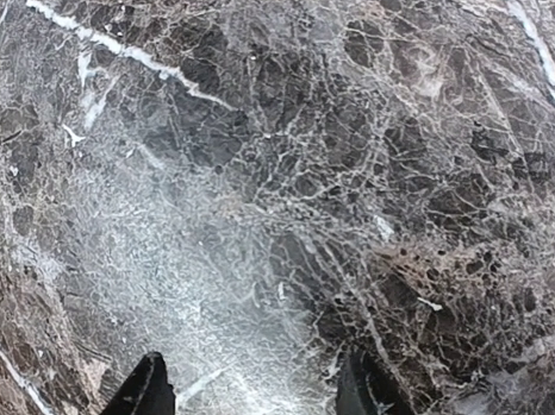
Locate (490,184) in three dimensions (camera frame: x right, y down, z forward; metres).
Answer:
(0.069, -0.008, 0.121)

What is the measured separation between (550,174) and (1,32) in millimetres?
299

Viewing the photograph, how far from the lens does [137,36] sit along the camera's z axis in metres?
0.168

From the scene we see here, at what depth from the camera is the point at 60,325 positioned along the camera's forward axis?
0.163m

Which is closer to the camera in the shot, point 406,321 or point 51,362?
point 406,321

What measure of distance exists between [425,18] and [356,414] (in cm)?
13.2

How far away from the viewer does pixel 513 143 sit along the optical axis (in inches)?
4.75

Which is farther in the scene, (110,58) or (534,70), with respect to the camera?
(110,58)

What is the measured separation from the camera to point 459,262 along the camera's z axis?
0.122 metres

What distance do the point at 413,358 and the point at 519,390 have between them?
0.131 feet

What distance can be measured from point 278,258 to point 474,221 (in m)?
0.067

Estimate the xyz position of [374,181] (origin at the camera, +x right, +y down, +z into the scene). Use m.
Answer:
(0.032, -0.009, 0.132)

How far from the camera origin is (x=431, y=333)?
121mm

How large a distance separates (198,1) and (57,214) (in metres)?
0.115

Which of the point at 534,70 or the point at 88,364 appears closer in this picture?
the point at 534,70

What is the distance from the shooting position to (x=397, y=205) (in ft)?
0.424

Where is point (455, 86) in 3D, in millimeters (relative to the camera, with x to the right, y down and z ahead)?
(61, -42, 128)

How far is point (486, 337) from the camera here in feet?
0.380

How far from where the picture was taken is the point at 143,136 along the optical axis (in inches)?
6.30

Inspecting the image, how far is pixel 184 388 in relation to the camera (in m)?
0.142

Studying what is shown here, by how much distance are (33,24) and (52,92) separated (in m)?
0.059
